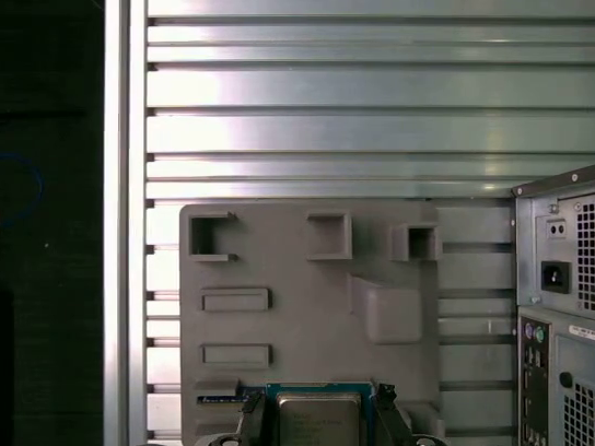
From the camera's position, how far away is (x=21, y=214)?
1.23 m

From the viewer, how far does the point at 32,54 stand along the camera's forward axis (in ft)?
4.11

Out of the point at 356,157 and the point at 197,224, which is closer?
the point at 197,224

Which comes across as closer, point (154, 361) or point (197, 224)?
point (197, 224)

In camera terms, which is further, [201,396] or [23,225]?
[23,225]

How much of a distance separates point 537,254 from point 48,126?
51.53 inches

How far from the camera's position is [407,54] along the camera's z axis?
38.7 cm

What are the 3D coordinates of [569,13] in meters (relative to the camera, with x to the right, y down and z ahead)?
(0.239, -0.184, 0.389)

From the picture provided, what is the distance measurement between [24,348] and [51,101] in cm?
71.2

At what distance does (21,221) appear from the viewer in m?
1.23

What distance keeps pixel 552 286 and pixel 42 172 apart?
131.1 cm

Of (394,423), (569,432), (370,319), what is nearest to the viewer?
(394,423)

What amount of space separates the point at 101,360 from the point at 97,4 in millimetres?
1019

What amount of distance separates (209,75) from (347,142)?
0.440 feet

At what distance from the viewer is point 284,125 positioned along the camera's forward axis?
382 millimetres

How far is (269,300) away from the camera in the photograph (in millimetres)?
364

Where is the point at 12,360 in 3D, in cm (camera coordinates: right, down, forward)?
(-81.1, 39.0, 119.5)

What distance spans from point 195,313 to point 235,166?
0.428 feet

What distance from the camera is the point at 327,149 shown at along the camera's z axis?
1.250 feet

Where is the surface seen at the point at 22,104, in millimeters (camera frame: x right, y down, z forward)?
(-795, -343, 1247)

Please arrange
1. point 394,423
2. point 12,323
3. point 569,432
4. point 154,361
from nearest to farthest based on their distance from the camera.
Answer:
point 394,423
point 569,432
point 154,361
point 12,323

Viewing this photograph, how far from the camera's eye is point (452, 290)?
0.38 metres

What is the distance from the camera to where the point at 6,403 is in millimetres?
1190
